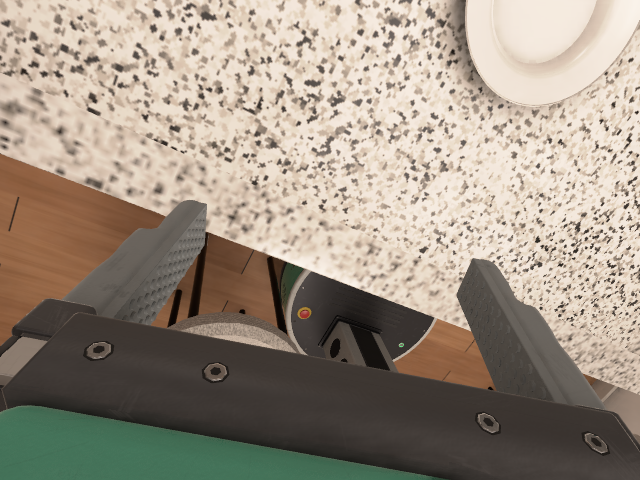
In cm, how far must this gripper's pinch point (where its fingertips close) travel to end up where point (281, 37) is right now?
20.7

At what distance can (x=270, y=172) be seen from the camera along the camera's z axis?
1.106 feet

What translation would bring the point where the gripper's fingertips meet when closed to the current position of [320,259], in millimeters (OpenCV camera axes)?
(-7, 15, 220)

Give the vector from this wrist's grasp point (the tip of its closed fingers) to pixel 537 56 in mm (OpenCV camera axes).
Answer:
(180, -162, 169)

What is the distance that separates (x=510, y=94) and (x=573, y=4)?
3.43 inches

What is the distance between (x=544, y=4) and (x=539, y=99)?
0.240ft

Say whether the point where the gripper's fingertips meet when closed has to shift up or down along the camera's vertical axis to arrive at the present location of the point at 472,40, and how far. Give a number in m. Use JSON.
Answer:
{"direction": "up", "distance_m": 0.159}

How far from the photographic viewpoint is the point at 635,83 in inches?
14.55

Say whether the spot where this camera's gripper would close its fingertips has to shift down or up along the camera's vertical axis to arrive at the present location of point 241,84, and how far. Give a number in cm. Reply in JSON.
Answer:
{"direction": "up", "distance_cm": 12.5}

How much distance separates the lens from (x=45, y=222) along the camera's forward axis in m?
1.281

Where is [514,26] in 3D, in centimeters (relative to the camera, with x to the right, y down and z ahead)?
(16.0, -17.5, 31.9)

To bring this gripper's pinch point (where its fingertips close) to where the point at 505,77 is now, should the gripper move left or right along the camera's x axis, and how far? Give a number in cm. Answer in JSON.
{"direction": "right", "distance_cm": 14.6}

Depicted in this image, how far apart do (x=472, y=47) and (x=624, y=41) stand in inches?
5.45

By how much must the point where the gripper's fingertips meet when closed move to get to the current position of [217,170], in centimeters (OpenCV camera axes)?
(-9.3, -6.3, 16.3)

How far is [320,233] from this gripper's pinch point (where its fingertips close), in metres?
0.208

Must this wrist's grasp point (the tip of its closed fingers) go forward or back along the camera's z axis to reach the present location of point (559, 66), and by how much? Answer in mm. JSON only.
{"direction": "forward", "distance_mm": 168}

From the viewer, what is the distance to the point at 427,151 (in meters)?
0.358

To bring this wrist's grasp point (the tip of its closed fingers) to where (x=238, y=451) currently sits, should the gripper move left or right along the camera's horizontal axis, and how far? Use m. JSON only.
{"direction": "left", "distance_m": 0.019}

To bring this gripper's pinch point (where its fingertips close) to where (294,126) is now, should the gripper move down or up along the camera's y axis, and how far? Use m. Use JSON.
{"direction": "up", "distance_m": 0.099}

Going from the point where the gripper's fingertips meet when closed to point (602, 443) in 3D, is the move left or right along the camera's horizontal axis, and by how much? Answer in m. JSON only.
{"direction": "right", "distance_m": 0.045}
